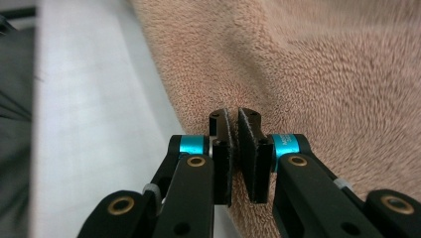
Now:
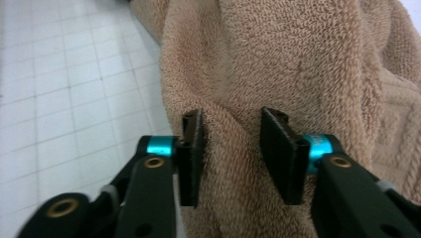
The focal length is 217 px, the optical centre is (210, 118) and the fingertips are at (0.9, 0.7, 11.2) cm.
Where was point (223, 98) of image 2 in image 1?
[221, 67]
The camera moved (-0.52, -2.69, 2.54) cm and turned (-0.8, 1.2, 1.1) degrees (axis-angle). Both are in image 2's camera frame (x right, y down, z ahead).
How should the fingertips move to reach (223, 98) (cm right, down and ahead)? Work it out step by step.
Same point in image 1: (221, 67)
Lens distortion: small
Corrected for the turn = (221, 67) rotated by (0.8, -1.2, -1.1) degrees = (215, 64)
Disparity in y = 64 − 98 = -34 px
Pixels from centre = 64 − 118 = -54 px
Depth = (focal length × move down − pixels from centre × move ahead) / disparity = (217 × (-2.69) − (-54) × 2.54) / (-34) = (-583.73 − (-137.16)) / (-34) = -446.57 / (-34) = 13.1 cm
Right of the camera = (x − centre x) × depth / focal length = (223 − 210) × 13.1 / 217 = 0.8 cm
Down from the camera = (y − centre y) × depth / focal length = (98 − 118) × 13.1 / 217 = -1.2 cm
Offset = (right, down, depth) − fingertips = (0.8, -1.2, 13.1) − (0.9, 0.7, 11.2) = (-0.1, -1.9, 1.9) cm
Between the fingers? no
